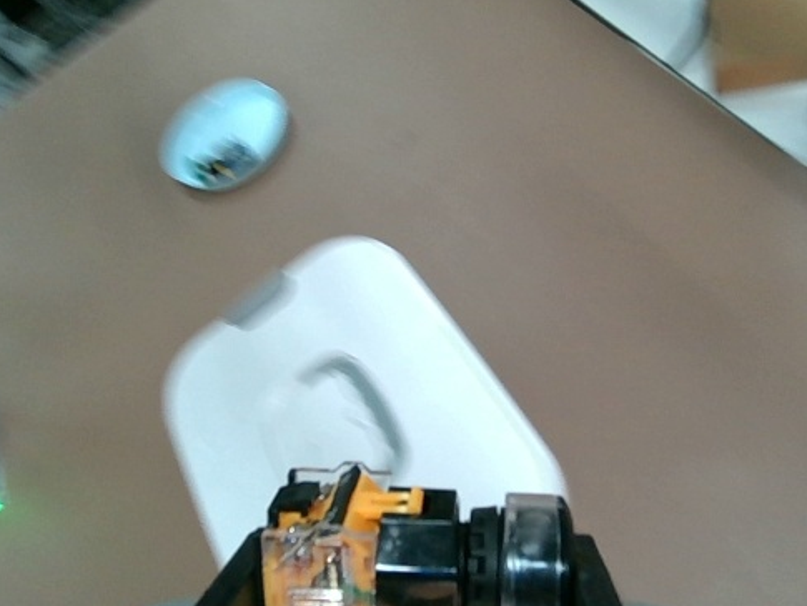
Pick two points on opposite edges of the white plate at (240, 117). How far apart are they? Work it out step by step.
Real span ≈ 18.6 cm
Edge pixels: (179, 182), (271, 90)
Span in pixels = √((271 - 179)² + (182 - 90)²) = 130 px
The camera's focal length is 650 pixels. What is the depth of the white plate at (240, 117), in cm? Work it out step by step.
Distance from the camera = focal length · real span / span in pixels = 650 · 18.6 / 130 = 93.0 cm
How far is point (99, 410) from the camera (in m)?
0.770
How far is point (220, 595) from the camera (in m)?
0.125
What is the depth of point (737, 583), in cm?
49.5
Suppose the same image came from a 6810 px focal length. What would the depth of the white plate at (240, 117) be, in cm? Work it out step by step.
Distance from the camera = focal length · real span / span in pixels = 6810 · 18.6 / 130 = 974.4 cm
